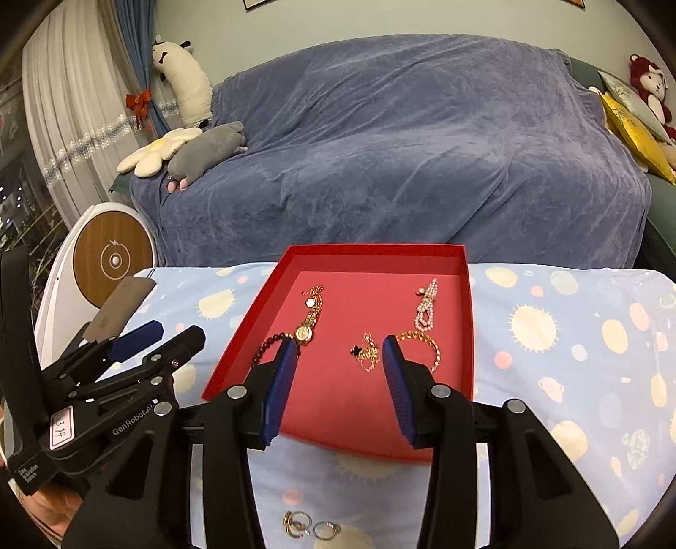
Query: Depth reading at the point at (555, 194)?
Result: 533 millimeters
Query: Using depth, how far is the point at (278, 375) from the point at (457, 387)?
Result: 197 millimeters
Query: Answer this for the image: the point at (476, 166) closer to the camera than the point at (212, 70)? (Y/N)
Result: Y
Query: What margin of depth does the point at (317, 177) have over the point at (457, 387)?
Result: 537 millimeters
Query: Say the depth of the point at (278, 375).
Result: 87 millimeters
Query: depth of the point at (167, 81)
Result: 1167 millimeters
